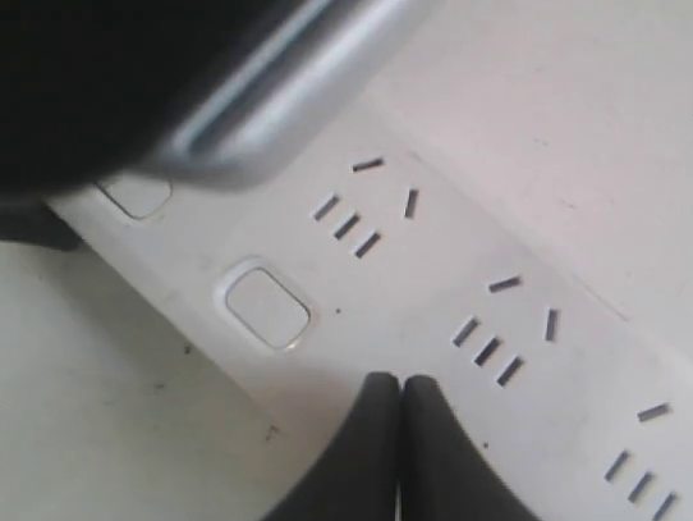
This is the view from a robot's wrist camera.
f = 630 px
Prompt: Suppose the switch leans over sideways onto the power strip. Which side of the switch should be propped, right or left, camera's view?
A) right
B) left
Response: A

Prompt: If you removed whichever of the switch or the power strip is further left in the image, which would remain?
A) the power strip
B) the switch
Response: A

